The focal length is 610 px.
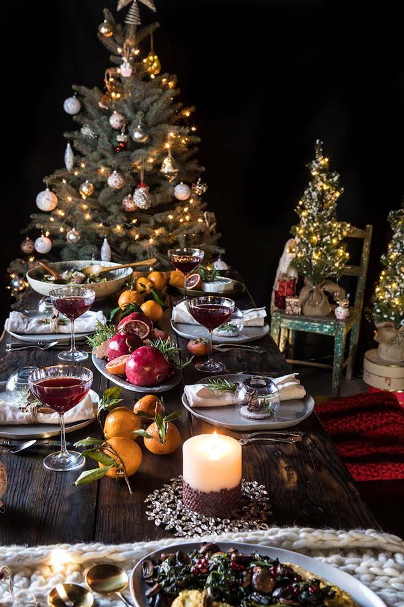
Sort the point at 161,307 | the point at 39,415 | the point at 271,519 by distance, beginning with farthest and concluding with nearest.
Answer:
the point at 161,307, the point at 39,415, the point at 271,519

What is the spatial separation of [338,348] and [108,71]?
2.22 metres

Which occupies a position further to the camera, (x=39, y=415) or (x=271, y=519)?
(x=39, y=415)

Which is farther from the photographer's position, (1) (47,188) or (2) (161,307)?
(1) (47,188)

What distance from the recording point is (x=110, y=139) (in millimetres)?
3825

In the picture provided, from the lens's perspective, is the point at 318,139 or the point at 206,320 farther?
the point at 318,139

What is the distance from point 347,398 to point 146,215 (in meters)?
2.06

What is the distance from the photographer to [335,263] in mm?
3680

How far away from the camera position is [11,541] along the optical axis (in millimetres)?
933

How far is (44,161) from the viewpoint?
4176 millimetres

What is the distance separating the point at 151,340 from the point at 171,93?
2.31m

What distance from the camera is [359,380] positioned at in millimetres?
4125

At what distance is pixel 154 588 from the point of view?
763 millimetres

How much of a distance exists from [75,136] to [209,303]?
2.50 m

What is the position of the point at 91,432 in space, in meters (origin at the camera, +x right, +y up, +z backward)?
(-0.23, -0.27, -1.29)

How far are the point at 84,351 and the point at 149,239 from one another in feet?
6.61

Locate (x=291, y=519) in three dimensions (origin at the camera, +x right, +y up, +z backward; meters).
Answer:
(0.15, -0.36, -1.01)

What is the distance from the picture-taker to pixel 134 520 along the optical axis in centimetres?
99

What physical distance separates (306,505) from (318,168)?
9.55ft

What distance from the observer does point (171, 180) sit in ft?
12.6

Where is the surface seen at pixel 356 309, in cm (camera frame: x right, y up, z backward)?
(97, -4, -386)

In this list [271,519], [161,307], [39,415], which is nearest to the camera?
[271,519]

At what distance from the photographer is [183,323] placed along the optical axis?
2084 mm
